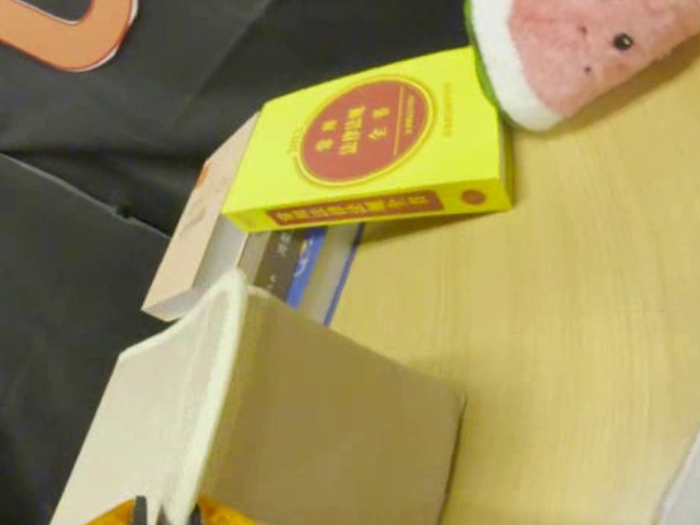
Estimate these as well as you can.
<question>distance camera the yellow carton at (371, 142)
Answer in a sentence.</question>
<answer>The z-distance from the camera to the yellow carton at (371, 142) is 0.424 m.</answer>
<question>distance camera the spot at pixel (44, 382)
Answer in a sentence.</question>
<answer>The z-distance from the camera to the spot at pixel (44, 382) is 0.828 m.</answer>
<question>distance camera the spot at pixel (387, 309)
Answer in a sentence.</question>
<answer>The z-distance from the camera to the spot at pixel (387, 309) is 0.409 m.</answer>
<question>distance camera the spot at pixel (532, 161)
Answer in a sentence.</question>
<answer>The z-distance from the camera to the spot at pixel (532, 161) is 0.374 m.</answer>
